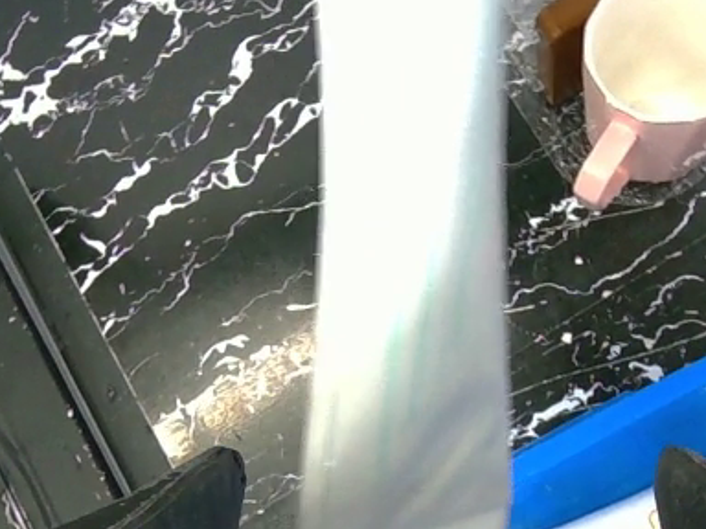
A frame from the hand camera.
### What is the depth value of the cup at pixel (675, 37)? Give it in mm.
About 360 mm.

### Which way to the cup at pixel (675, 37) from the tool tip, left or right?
The cup at pixel (675, 37)? right.

